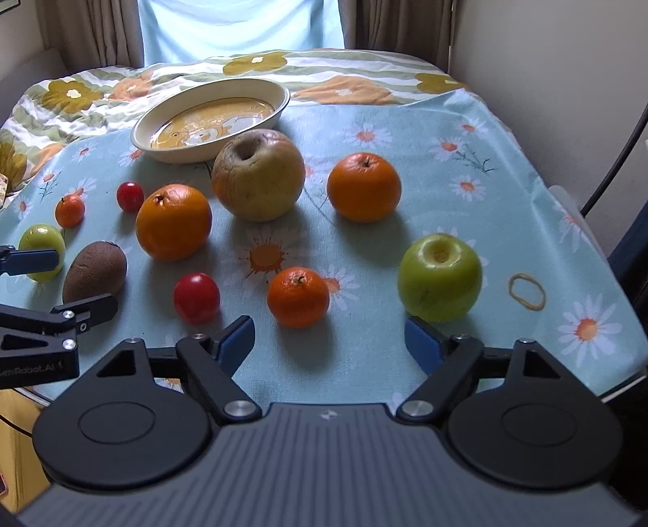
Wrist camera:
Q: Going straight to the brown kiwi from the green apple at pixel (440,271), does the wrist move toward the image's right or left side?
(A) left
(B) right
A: A
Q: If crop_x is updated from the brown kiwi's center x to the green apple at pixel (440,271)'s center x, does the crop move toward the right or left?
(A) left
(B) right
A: B
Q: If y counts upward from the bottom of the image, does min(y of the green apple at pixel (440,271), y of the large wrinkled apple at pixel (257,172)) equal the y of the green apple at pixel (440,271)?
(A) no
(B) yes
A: B
